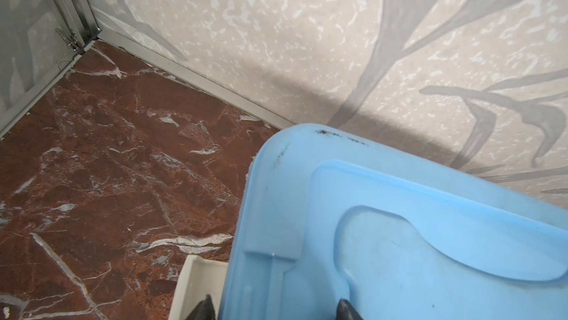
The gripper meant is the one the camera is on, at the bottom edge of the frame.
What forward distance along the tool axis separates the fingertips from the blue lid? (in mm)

About 33 millimetres

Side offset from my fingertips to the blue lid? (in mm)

Right: 106 millimetres

